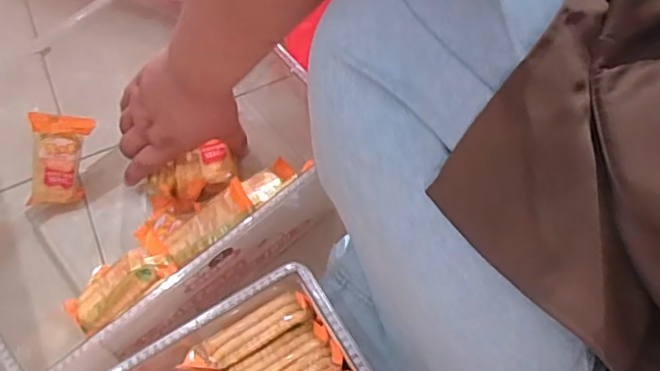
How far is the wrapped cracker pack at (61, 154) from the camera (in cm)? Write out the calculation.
Edges: (61, 115), (61, 206)
Real span ≈ 9.0 cm
Span in pixels = 206 − 115 = 91 px
Focal length ≈ 560 px
Depth = focal length × real span ÷ span in pixels = 560 × 9.0 ÷ 91 = 55.4 cm
